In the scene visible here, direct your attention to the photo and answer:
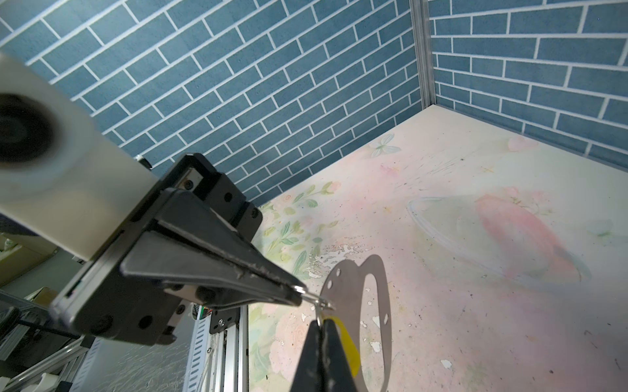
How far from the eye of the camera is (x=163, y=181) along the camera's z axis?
0.122m

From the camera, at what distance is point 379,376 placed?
31.4 cm

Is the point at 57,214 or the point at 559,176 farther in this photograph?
the point at 559,176

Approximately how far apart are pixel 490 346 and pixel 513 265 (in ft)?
0.406

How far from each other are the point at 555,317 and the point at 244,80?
74.5cm

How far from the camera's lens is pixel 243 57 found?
0.569 m

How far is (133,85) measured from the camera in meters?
0.541

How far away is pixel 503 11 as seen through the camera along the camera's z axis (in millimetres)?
439

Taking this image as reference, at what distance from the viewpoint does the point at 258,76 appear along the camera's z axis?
1.970 feet

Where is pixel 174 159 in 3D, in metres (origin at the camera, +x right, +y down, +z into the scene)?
(-0.431, -0.126, 0.654)

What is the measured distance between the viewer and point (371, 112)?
2.432ft

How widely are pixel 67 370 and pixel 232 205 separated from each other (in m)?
0.878

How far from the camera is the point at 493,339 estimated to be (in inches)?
11.47

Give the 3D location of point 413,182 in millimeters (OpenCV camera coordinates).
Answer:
(226, -51, 533)

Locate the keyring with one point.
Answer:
[320,303]

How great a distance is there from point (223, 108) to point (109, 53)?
9.71 inches

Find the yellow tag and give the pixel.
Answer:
[346, 339]

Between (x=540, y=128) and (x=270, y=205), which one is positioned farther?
(x=270, y=205)

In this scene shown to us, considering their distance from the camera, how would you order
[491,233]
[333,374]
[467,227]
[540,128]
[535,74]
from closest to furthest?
1. [333,374]
2. [491,233]
3. [467,227]
4. [535,74]
5. [540,128]
